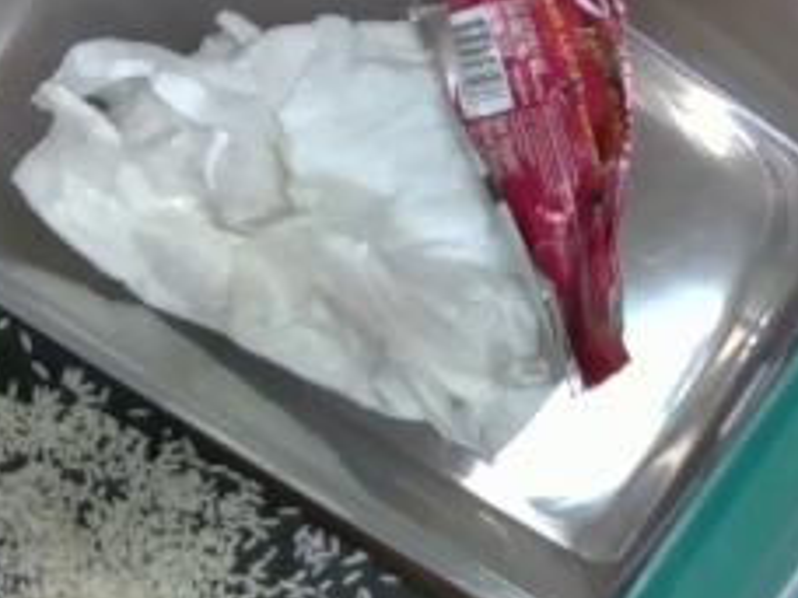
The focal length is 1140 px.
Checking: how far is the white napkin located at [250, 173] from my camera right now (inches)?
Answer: 13.4 inches
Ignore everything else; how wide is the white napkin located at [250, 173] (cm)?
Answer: 15.2 centimetres
